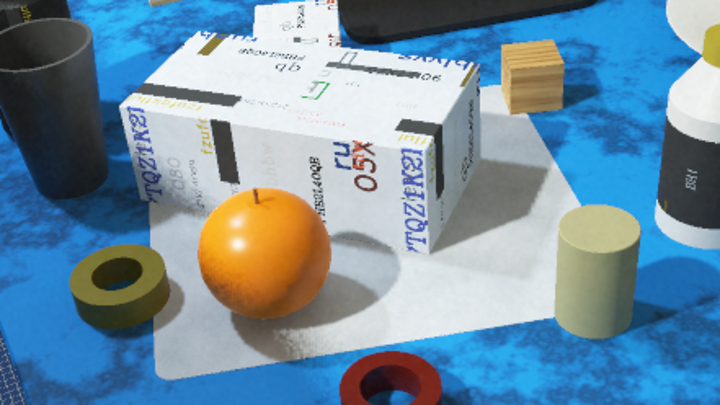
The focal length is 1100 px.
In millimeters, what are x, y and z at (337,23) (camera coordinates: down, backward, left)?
(-137, -846, 18)

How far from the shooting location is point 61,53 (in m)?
0.764

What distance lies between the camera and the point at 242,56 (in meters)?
0.754

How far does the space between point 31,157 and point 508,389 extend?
367mm

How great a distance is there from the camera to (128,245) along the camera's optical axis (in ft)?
2.242

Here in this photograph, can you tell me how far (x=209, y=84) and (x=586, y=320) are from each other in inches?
11.44

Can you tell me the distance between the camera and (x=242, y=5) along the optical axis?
1.000 meters

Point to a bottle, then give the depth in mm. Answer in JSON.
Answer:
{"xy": [719, 142], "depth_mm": 630}

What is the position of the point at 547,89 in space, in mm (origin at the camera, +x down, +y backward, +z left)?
(-81, -802, -134)

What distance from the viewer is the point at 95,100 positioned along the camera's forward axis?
29.21 inches

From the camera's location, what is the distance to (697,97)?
63.0 cm

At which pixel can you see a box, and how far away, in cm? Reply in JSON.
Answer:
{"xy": [311, 133], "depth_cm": 66.7}

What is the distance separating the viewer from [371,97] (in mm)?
696

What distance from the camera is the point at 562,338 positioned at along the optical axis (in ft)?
2.027
